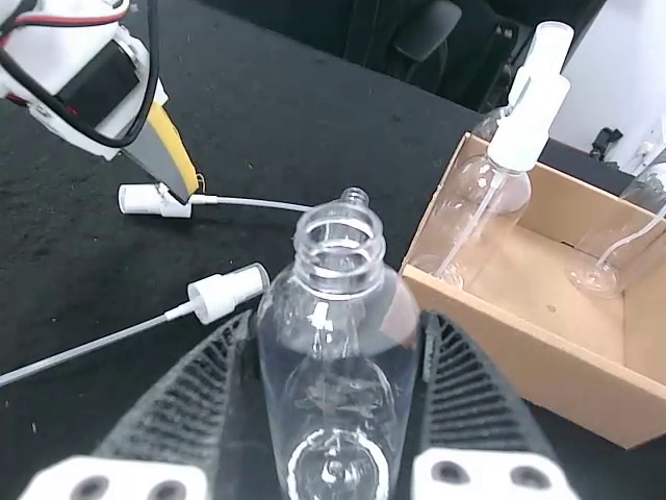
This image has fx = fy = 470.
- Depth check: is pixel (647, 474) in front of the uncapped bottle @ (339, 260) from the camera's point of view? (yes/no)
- no
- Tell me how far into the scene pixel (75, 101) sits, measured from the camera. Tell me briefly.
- The estimated depth of pixel (75, 101) from the camera is 0.175 m.
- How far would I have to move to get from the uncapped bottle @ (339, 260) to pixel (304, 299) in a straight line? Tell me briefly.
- The 3D distance between the uncapped bottle @ (339, 260) and pixel (304, 299) comes to 0.014 m.
